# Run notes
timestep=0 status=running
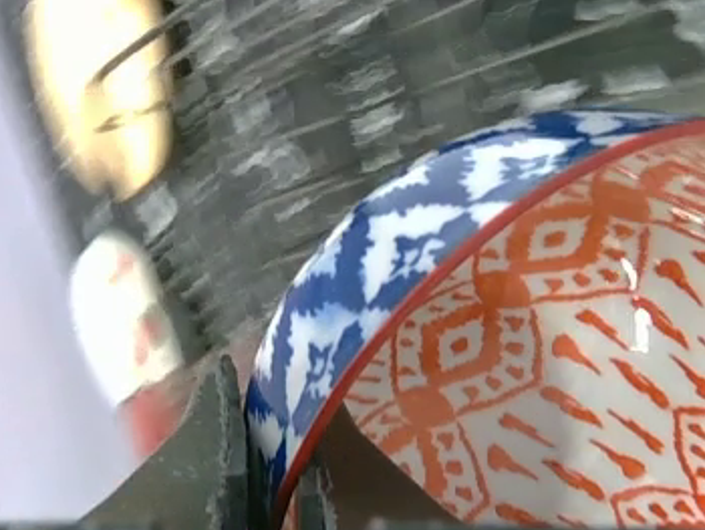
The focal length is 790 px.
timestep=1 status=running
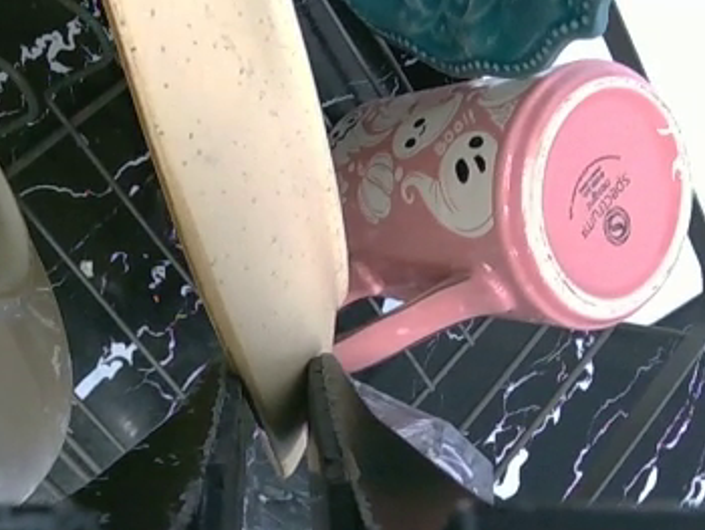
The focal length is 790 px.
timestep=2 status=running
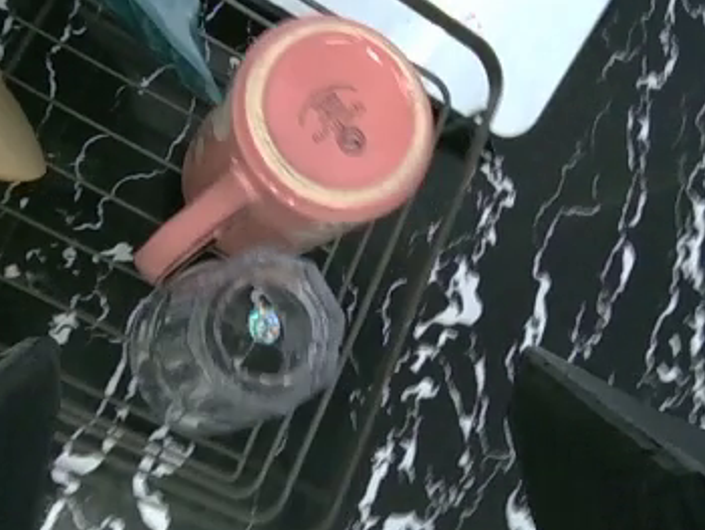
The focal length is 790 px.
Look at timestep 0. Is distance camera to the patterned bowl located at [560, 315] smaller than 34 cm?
Yep.
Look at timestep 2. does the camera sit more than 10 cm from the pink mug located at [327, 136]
Yep.
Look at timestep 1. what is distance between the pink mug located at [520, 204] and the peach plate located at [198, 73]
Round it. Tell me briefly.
Best guess: 15 cm.
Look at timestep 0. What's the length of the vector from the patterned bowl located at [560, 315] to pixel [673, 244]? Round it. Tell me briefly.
Roughly 3 cm.
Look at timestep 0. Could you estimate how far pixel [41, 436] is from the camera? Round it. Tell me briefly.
About 85 cm.
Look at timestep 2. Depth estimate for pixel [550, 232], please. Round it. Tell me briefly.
Approximately 52 cm.
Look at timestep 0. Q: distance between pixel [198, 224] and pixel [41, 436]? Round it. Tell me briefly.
37 cm
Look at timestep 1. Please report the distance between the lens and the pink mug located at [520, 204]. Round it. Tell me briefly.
That's 23 cm.
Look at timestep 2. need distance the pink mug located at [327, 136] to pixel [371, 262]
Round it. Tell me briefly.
Roughly 16 cm.
